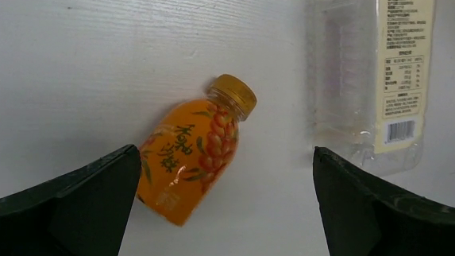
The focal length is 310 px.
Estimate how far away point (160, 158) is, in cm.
21.5
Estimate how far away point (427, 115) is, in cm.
36.1
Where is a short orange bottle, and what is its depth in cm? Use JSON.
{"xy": [193, 151], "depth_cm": 21.8}
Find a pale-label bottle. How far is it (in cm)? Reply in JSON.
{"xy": [373, 52], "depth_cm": 22.8}
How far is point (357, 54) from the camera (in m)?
0.240
